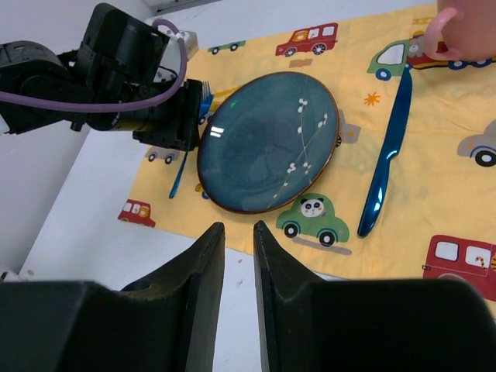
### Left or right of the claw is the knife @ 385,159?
Right.

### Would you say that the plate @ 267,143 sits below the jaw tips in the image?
No.

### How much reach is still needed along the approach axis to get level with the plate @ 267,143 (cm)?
Around 24cm forward.

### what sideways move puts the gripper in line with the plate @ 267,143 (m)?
It comes to 0.03m right.

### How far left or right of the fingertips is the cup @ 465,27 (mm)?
For the cup @ 465,27: 211mm right.

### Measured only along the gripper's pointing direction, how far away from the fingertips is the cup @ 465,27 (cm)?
About 22cm.

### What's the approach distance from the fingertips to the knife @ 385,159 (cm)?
Around 16cm to go.

